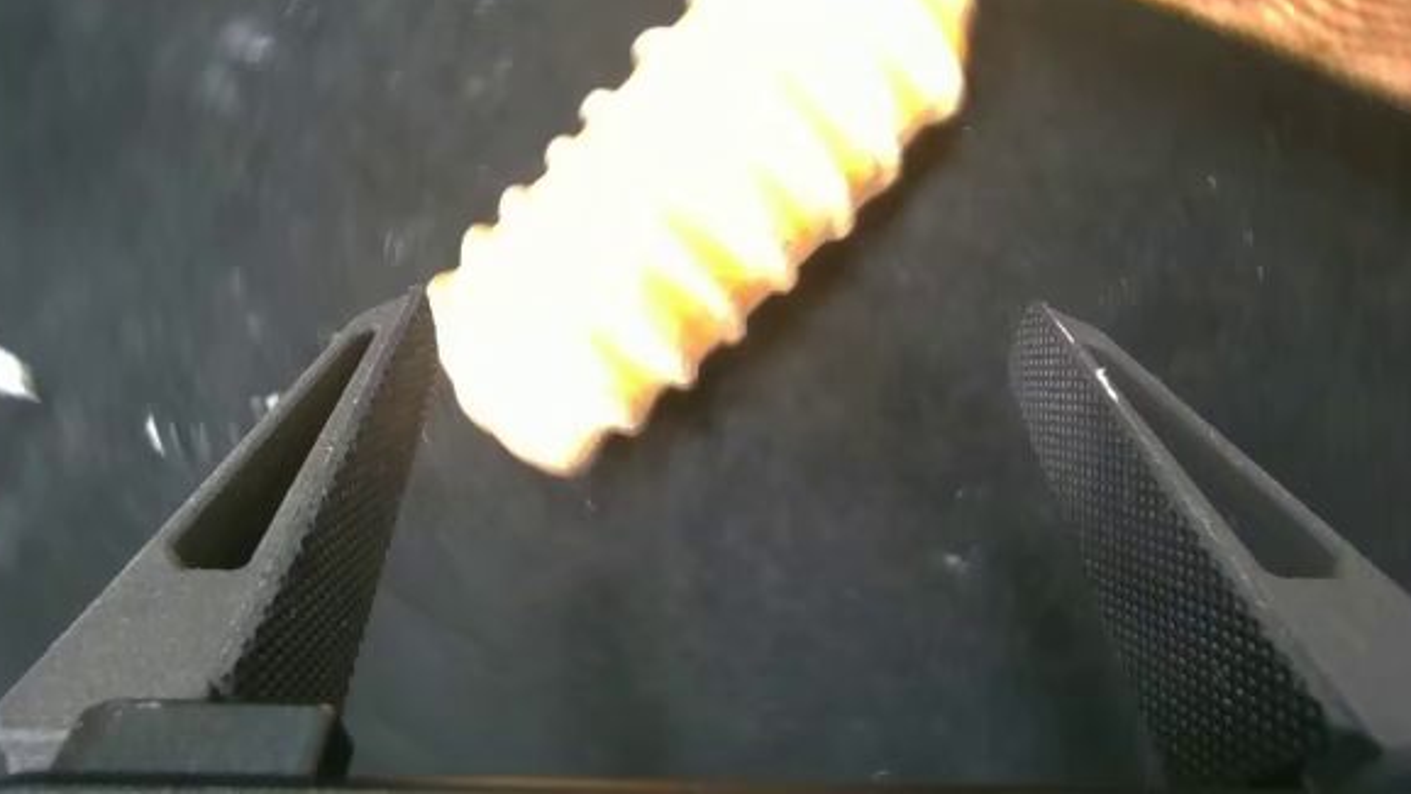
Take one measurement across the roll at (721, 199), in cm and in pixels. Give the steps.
True size ≈ 6.3 cm
Opposite edges: (606, 89), (796, 271)
Size in pixels = √((796 - 606)² + (271 - 89)²) = 263 px
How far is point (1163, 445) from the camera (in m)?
0.10
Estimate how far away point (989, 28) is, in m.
0.19
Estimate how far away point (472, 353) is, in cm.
17.5
